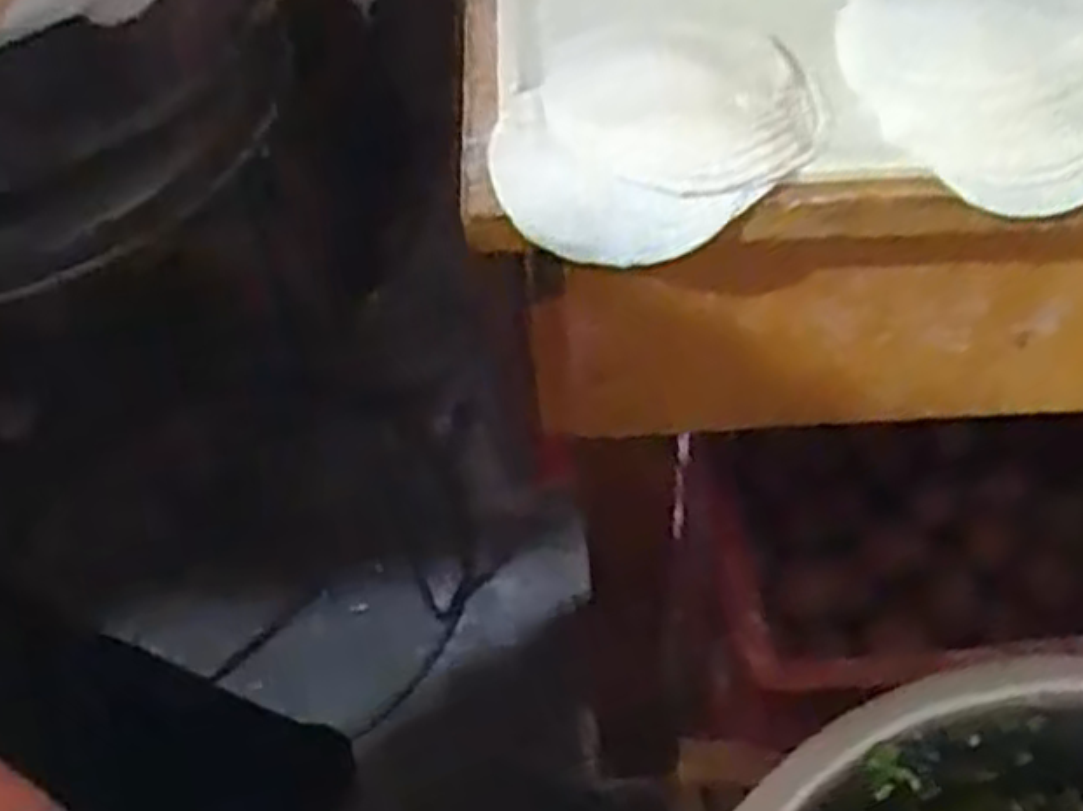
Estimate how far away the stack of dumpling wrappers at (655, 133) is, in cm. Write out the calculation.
Edge pixels: (487, 145), (815, 145)
Physical size ≈ 10.0 cm
Apparent size = 815 - 487 = 328 px
Focal length ≈ 1200 px
Distance from the camera = focal length * physical size / apparent size = 1200 * 10.0 / 328 = 36.6 cm
